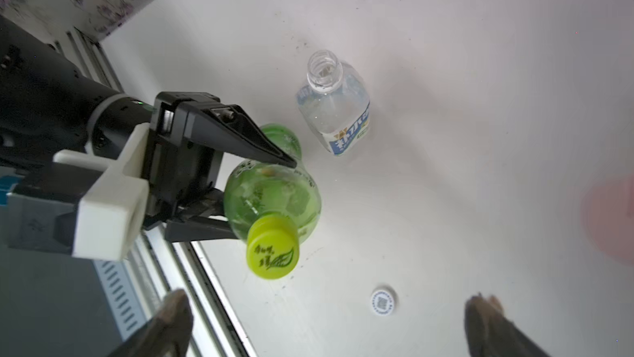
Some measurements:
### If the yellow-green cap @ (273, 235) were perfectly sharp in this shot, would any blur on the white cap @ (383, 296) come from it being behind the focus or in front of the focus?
Behind the focus.

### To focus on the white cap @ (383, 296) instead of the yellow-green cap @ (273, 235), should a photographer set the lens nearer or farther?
Farther.

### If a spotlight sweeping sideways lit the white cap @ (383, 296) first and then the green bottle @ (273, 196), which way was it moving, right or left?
Left.

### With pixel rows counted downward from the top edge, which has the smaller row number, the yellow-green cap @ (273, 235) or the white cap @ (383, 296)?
The yellow-green cap.

